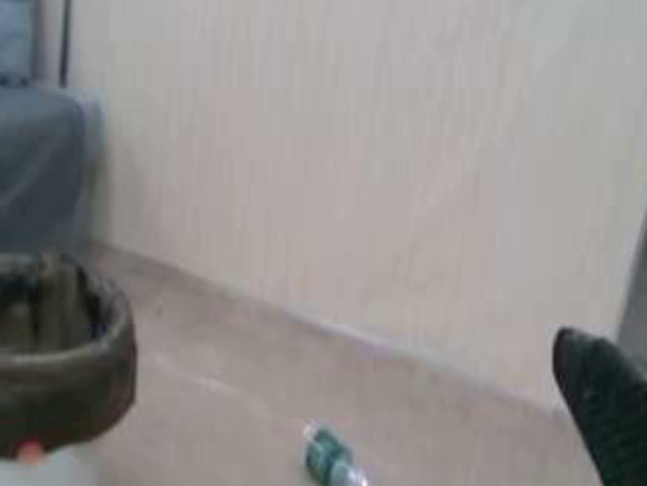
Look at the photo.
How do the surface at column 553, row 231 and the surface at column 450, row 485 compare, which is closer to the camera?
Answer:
the surface at column 450, row 485
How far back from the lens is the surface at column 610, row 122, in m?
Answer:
1.52 meters
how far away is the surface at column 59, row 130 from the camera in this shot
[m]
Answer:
1.52 meters
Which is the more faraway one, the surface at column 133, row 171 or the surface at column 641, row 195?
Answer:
the surface at column 133, row 171
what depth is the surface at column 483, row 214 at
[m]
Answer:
1.61 meters
